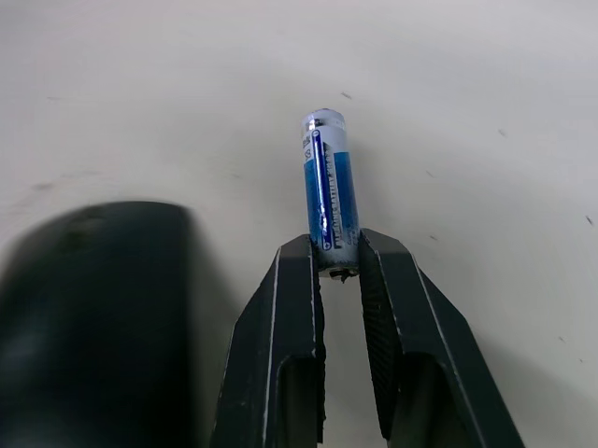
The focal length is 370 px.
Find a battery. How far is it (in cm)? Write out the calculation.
Position in the image: (329, 179)
Edge pixels: (307, 197), (353, 191)
Size in the image = √((353 − 307)² + (197 − 191)²) = 46 px
Actual size ≈ 1.3 cm
Depth = focal length × actual size / size in the image = 370 × 1.3 / 46 = 10.5 cm
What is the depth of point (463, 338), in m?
0.061
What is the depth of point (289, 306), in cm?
6.5
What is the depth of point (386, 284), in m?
0.069
